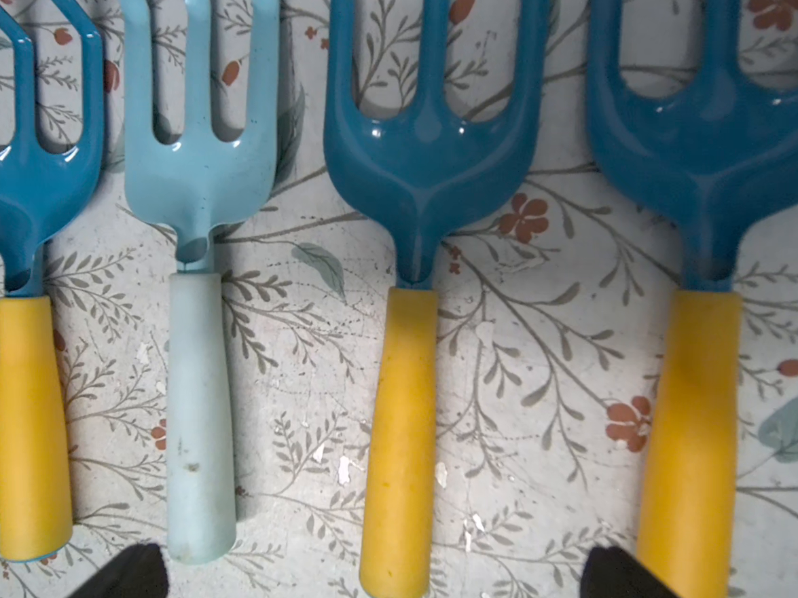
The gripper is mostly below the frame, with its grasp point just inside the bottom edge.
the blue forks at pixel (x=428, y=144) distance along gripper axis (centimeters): 10
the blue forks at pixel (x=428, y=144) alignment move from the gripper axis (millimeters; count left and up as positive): (-15, 65)
